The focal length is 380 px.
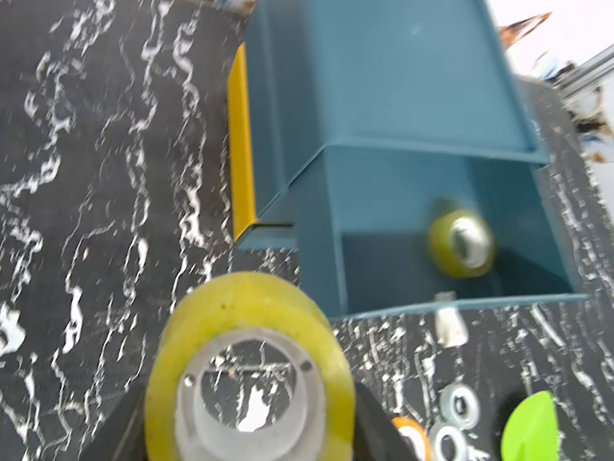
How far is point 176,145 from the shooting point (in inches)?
16.42

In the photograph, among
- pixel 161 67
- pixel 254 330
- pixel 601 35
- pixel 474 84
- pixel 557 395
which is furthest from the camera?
pixel 601 35

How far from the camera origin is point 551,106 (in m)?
0.75

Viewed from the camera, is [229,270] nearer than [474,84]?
No

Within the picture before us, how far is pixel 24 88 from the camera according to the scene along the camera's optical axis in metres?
0.36

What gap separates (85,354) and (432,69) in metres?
0.36

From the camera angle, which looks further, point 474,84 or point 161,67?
point 161,67

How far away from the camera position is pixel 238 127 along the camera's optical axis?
400mm

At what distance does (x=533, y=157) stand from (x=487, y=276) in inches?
3.79

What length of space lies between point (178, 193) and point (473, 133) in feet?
0.94

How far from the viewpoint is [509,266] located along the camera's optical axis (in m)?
0.34

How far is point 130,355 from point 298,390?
30.3cm

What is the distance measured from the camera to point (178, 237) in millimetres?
392

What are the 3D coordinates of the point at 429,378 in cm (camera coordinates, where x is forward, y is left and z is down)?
(47.8, -13.4, 15.4)

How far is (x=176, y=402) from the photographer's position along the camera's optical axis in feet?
0.27

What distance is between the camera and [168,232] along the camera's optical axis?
0.39m

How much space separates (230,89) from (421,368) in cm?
37.8

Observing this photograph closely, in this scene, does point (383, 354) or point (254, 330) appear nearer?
point (254, 330)

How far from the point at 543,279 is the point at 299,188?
19.2 cm

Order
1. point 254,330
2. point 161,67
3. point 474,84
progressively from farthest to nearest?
point 161,67 > point 474,84 > point 254,330

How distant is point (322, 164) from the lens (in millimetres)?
244

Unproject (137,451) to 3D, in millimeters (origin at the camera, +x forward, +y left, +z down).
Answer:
(75, 34, 40)

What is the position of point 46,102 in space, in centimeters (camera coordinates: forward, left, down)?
(36.4, 28.2, -12.8)
